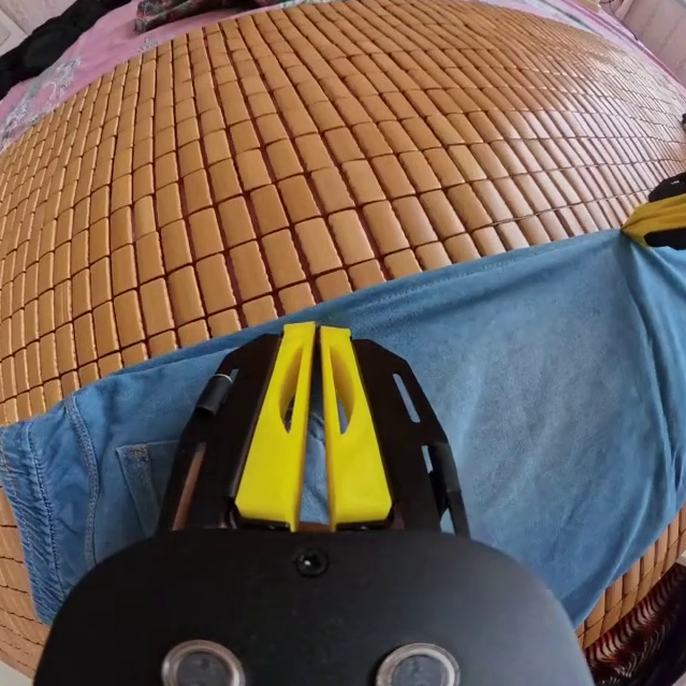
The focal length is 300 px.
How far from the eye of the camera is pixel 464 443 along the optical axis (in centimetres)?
15.2

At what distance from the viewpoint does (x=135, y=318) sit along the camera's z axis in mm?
168

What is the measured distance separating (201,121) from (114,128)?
0.377 ft

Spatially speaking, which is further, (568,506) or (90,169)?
(90,169)

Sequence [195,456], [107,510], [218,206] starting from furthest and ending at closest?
[218,206]
[107,510]
[195,456]

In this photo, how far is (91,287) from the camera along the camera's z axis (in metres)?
0.171

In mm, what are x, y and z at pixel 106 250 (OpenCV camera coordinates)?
(-176, -67, 176)

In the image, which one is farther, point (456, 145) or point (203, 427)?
point (456, 145)

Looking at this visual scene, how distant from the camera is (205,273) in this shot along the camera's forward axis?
0.173 meters

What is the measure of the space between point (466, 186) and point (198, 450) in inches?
8.83

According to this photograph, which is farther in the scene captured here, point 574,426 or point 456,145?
point 456,145

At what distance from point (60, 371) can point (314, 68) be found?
0.341m

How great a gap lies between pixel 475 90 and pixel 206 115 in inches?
9.96

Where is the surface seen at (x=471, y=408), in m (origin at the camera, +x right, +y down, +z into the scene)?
(0.071, 0.036, 0.156)

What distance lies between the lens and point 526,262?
0.174m

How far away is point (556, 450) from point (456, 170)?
202 mm

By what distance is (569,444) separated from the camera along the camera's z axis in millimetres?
154

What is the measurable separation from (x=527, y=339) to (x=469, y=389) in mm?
51

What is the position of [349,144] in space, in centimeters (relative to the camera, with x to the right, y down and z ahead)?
(0.6, -14.4, 19.2)

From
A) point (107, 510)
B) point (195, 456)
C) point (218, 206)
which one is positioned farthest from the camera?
point (218, 206)

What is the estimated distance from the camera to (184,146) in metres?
0.191

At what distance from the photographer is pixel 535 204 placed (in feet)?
0.630

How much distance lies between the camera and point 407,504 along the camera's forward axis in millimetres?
64
